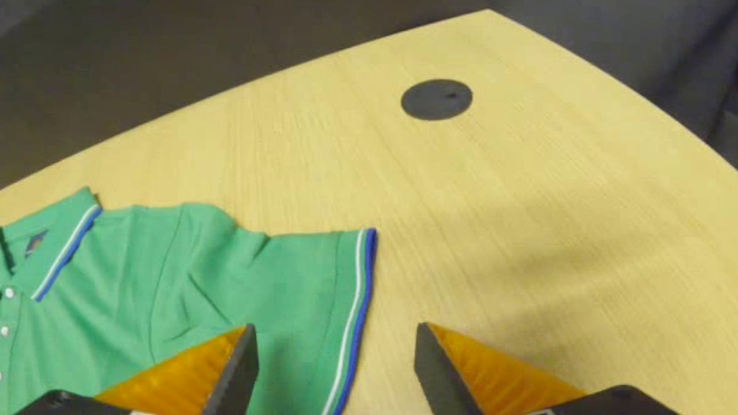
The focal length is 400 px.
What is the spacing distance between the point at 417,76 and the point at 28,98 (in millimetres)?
400

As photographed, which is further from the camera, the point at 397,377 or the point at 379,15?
the point at 379,15

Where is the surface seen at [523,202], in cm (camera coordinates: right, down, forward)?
(8.3, -0.1, 19.6)

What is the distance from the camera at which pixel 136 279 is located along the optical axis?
20.1 centimetres

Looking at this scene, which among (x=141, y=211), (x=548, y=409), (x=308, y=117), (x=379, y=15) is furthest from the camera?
(x=379, y=15)

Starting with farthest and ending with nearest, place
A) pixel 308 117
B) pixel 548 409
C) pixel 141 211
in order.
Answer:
pixel 308 117
pixel 141 211
pixel 548 409

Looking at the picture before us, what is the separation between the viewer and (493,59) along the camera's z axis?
28.8 centimetres

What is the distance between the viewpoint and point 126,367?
161 millimetres

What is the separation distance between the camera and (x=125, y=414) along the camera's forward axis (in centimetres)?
6.6

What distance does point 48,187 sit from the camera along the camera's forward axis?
1.041 ft

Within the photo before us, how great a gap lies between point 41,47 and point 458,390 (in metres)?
0.42

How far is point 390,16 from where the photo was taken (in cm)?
33.4

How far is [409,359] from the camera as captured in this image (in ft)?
0.52

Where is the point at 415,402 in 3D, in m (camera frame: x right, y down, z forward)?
(0.021, 0.095, 0.143)

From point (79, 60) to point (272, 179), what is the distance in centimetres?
24.9

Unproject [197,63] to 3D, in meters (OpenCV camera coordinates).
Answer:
(-0.164, -0.154, 0.317)

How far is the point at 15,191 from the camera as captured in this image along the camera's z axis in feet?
1.09

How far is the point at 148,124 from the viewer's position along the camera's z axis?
0.35 metres

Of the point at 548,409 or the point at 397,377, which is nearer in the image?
the point at 548,409

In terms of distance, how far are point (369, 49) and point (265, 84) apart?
10.9cm

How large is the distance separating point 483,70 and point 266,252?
0.23m

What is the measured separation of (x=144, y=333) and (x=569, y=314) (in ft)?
0.71

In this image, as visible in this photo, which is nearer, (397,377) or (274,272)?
(397,377)
